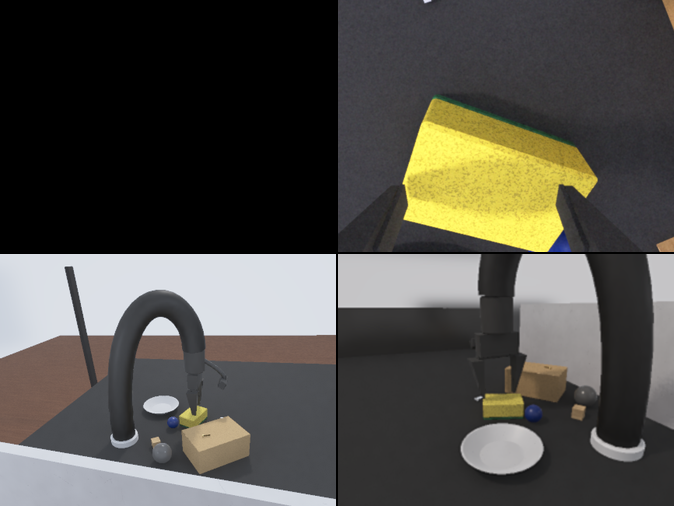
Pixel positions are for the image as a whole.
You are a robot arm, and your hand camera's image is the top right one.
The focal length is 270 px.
Input: Could you tell me how far apart the sponge at (490, 176) and pixel (665, 97) really are?
Output: The distance separating the sponge at (490, 176) and pixel (665, 97) is roughly 4.6 inches.
Input: What is the depth value of pixel (581, 51)?
Output: The camera sees pixel (581, 51) at a depth of 5.9 inches.
Input: The sponge at (490, 176) and pixel (665, 97): which one is nearer to the camera?
Output: In this photo, of the sponge at (490, 176) and pixel (665, 97), the one closer to the camera is the sponge at (490, 176).
Input: depth of pixel (364, 66)
Output: The distance between the lens and pixel (364, 66) is 5.5 inches.
